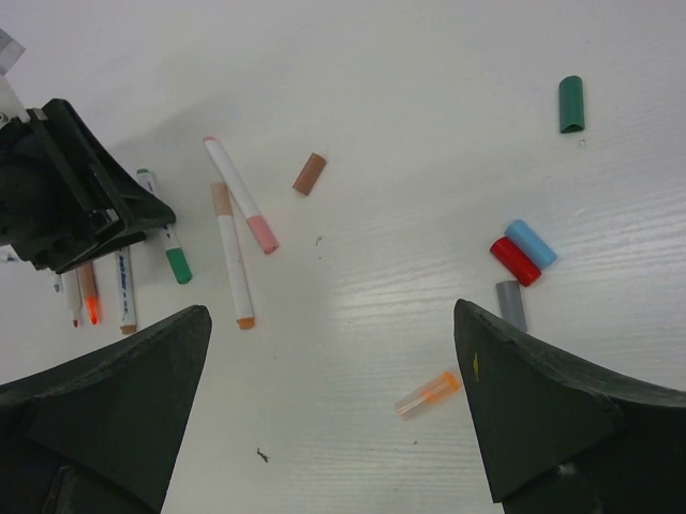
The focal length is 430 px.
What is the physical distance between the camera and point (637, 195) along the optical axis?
0.740 ft

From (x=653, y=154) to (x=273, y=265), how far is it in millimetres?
247

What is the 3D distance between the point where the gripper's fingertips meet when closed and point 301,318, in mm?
158

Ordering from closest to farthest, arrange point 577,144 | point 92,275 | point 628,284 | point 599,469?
point 599,469, point 628,284, point 577,144, point 92,275

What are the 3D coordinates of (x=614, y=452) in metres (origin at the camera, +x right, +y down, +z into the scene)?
(0.040, 0.028, 0.062)

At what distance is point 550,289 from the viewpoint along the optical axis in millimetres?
237

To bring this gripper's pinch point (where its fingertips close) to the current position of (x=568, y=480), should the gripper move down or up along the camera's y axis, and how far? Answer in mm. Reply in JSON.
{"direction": "down", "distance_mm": 20}

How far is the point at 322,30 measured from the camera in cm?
33.2

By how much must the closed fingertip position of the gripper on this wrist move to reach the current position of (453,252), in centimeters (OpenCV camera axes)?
(7.3, -2.4, 11.5)

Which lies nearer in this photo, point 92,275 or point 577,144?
point 577,144

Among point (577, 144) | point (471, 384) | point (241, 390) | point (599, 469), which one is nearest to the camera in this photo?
point (599, 469)

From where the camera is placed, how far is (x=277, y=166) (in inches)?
13.08

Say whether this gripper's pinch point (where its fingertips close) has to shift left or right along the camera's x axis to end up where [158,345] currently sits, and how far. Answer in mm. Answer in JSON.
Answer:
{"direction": "left", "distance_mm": 44}

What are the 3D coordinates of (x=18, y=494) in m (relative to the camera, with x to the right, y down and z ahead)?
(-0.051, 0.037, 0.066)

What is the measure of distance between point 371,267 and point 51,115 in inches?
9.31

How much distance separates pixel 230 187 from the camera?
34.1 cm

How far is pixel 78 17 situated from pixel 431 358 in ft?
1.804

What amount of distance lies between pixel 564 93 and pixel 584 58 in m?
0.026

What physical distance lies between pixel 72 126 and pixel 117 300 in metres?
0.172

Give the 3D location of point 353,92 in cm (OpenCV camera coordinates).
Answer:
(0.6, -12.4, 31.2)

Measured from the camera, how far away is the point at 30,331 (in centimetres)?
44.1

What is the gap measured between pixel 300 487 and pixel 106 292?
10.11 inches

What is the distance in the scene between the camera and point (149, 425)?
104 millimetres

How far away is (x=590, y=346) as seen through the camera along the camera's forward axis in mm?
225

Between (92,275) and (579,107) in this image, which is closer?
(579,107)

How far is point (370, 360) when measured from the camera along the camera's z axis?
0.277m
